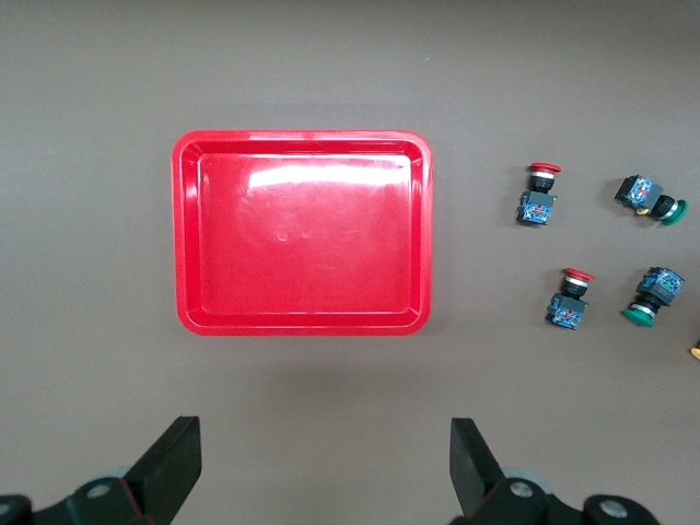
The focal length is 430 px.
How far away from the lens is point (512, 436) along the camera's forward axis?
601 mm

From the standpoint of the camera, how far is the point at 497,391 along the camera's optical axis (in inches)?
23.41

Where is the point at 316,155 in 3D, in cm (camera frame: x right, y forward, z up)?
(-4.9, 55.9, 14.7)

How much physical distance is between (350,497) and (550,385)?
32.7 centimetres

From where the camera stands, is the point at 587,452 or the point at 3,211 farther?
the point at 587,452

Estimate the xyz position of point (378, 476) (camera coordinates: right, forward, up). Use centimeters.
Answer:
(3.7, 60.4, -29.9)

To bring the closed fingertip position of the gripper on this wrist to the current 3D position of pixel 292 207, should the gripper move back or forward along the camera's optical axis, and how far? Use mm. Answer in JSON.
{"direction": "forward", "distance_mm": 401}

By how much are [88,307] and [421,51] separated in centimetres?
56.5

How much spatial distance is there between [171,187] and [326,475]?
0.454m

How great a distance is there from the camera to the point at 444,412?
23.47 inches

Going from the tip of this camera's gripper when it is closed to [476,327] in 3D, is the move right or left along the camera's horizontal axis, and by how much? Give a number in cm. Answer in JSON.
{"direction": "right", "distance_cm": 18.0}

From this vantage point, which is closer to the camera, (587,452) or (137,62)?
(137,62)

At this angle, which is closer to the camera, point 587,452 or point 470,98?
point 470,98

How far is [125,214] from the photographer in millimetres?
565

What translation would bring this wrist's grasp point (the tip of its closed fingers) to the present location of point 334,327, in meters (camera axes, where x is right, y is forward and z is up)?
(-0.015, 0.387, -0.016)

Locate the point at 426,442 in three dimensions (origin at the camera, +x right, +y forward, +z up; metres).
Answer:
(0.103, 0.600, -0.249)

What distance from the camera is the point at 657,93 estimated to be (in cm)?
56.0

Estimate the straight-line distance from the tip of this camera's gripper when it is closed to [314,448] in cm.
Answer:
47.8

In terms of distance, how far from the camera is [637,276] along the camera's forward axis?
1.915 ft

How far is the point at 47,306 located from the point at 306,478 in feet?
1.416

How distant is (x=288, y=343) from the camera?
58.4cm

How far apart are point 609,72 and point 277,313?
0.547 metres

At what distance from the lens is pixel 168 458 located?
12.4 cm

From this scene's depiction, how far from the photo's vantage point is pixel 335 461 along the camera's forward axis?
1.971 feet

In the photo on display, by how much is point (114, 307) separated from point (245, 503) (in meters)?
0.334
